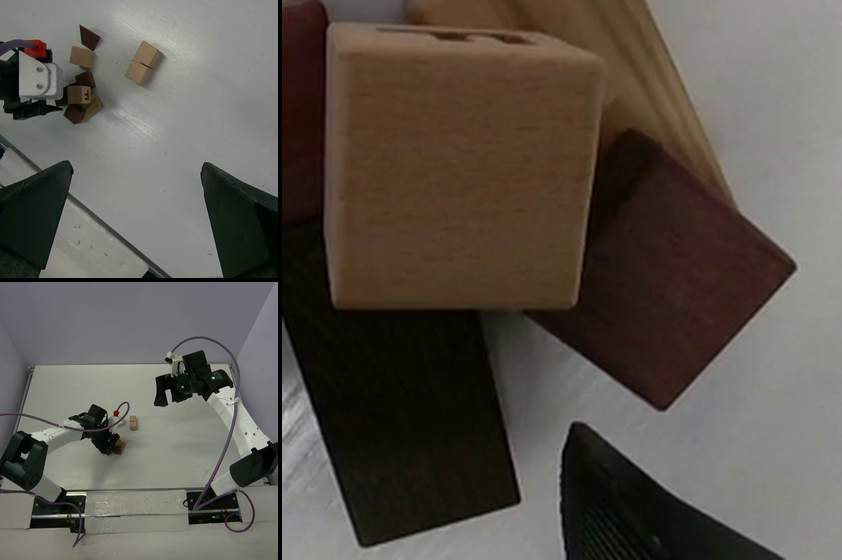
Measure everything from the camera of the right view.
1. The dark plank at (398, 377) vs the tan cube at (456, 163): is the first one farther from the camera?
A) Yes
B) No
A
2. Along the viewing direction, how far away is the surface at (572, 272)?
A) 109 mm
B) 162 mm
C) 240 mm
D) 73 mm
A
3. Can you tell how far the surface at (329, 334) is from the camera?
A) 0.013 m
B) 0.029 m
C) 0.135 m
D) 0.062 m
C
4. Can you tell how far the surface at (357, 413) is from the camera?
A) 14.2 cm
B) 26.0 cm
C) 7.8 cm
A
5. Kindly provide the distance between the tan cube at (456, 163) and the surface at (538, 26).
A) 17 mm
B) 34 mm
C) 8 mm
B
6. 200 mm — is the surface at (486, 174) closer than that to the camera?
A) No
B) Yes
B
